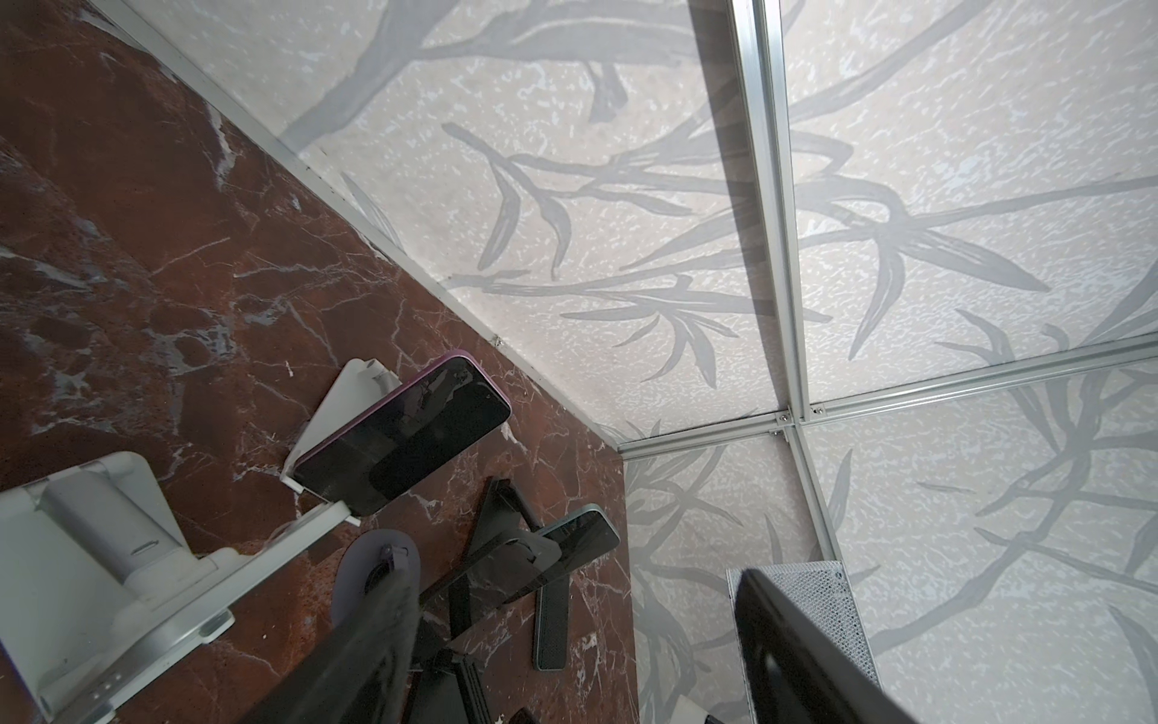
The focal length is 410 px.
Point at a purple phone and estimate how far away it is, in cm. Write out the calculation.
Pixel: (436, 415)
Edge pixels: (321, 496), (488, 378)
Span in pixels = √((488 - 321)² + (496 - 378)²) = 204 px
Actual span ≈ 14.7 cm
Depth = focal length · actual span / span in pixels = 410 · 14.7 / 204 = 29.5 cm
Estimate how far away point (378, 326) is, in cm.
40.4
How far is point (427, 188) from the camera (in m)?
0.423
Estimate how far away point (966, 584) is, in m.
0.629
